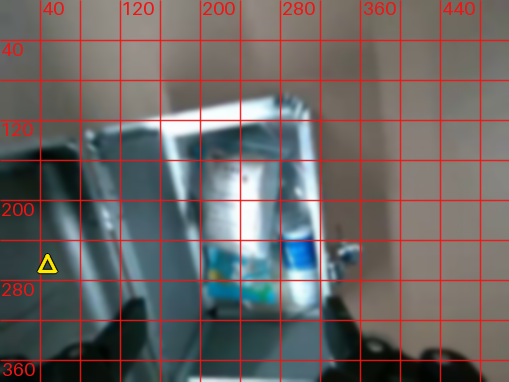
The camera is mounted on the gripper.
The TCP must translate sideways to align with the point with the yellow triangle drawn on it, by 0.140 m to the left.
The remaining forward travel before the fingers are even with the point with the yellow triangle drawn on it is 0.062 m.
